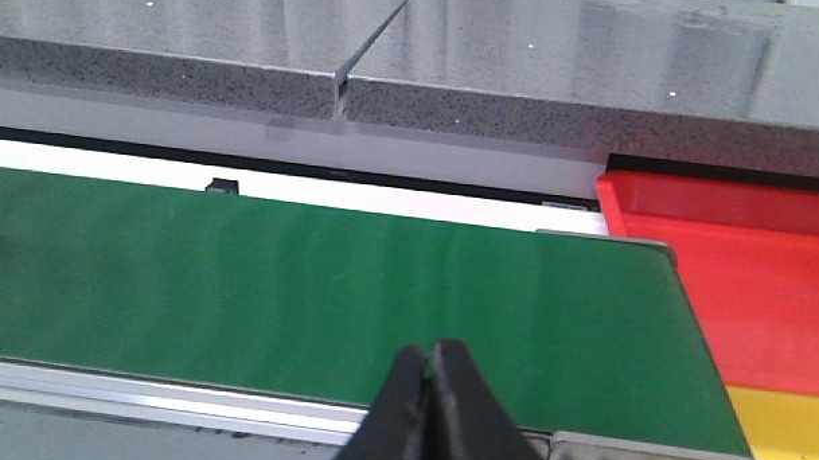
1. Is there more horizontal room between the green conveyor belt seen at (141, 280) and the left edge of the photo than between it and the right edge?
no
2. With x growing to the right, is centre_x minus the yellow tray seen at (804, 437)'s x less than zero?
yes
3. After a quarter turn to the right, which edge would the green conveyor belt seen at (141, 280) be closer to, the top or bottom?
top
